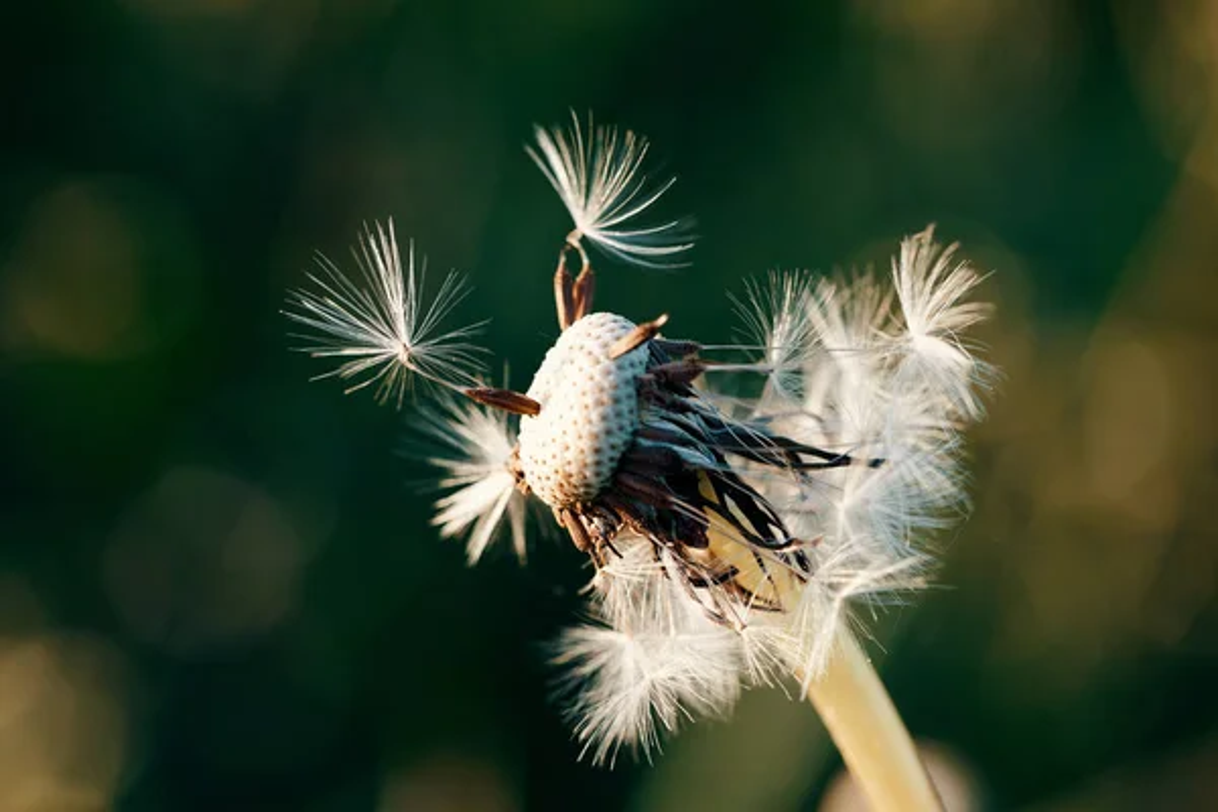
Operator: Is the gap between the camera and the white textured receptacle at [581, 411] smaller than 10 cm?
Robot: Yes
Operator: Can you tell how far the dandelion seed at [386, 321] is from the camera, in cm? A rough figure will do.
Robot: 9 cm or so.
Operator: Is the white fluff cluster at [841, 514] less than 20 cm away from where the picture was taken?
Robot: Yes
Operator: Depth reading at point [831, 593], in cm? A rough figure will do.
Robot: Estimated at 8 cm.
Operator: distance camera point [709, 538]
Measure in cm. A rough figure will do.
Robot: The depth is 8 cm.
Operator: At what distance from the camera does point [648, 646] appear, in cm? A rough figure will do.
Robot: Close to 9 cm.
